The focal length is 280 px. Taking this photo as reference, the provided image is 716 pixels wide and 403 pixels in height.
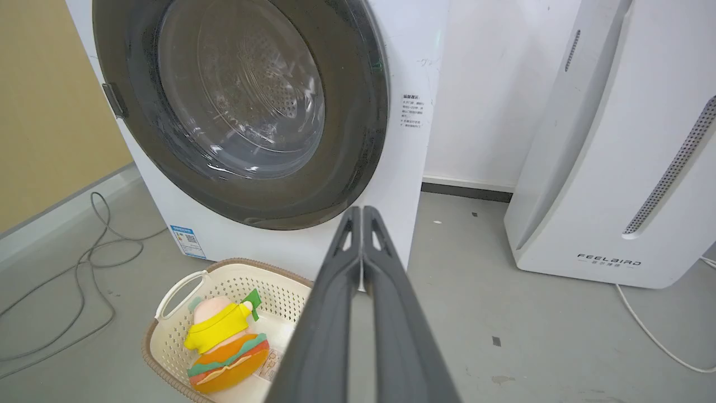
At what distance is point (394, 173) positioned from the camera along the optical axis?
457mm

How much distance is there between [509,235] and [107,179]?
1.468 m

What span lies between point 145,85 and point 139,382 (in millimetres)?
569

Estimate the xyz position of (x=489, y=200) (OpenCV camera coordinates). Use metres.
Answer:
(0.491, 0.008, 1.012)

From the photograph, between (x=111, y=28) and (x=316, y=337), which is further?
(x=111, y=28)

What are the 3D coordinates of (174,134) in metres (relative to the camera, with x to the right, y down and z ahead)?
(-0.339, -0.118, 0.508)

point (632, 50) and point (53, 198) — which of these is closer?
point (632, 50)

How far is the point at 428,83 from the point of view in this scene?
0.365 m

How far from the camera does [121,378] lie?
1.741 feet

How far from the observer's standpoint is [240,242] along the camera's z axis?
66.4 centimetres

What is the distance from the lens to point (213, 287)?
574mm

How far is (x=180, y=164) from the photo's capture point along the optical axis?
0.528 meters

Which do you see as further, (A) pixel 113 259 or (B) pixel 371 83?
(A) pixel 113 259

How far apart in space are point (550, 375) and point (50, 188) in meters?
1.512

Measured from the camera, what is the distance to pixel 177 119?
0.504 m

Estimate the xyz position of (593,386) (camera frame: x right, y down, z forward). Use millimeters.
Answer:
(470, 374, 517)

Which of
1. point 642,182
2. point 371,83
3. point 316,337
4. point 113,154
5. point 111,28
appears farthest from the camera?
point 113,154

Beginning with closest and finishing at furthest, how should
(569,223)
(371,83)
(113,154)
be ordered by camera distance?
(371,83) < (569,223) < (113,154)

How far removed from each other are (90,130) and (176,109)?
784 mm

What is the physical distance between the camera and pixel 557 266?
700mm

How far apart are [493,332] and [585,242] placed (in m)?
0.305

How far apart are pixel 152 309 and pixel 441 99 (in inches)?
38.53

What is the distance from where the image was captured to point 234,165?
1.785 ft
